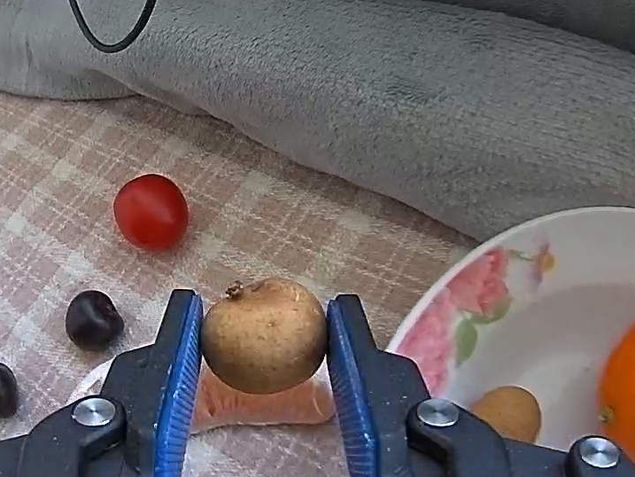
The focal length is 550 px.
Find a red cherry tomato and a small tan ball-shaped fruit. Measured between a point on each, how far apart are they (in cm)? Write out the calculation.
Red cherry tomato: pixel (153, 216), depth ≈ 22.2 cm
Small tan ball-shaped fruit: pixel (266, 337), depth ≈ 10.9 cm
Offset across the image ≈ 4.7 cm
Depth offset = 22.2 - 10.9 = 11.3 cm
Total distance = √(offset across the image² + depth offset²) = √(4.7² + 11.3²) = 12.2 cm
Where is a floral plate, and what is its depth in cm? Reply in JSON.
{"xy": [531, 313], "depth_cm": 17.0}
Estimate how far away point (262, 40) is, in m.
0.208
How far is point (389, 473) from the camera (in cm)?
6.9
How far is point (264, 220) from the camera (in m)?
0.237
